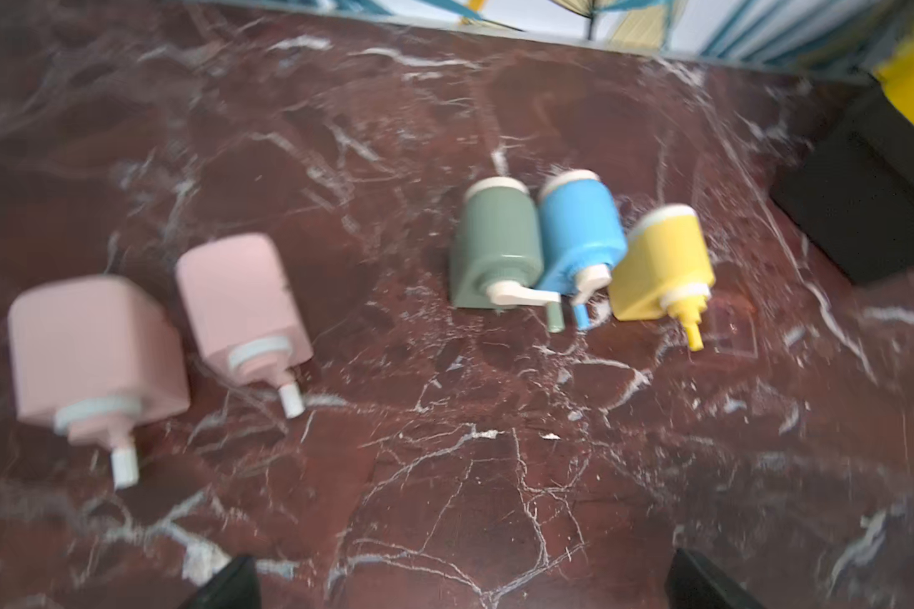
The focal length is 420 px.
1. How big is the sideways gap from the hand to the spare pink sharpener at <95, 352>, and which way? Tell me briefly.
Maybe 191 mm left.
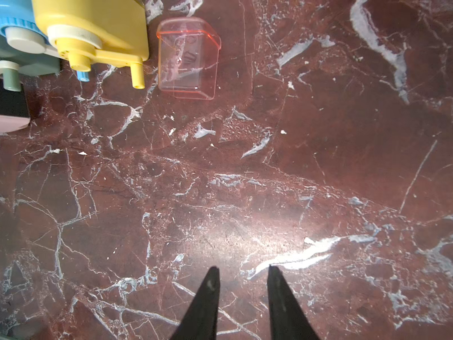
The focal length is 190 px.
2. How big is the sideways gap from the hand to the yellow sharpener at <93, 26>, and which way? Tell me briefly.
Maybe 123 mm left.
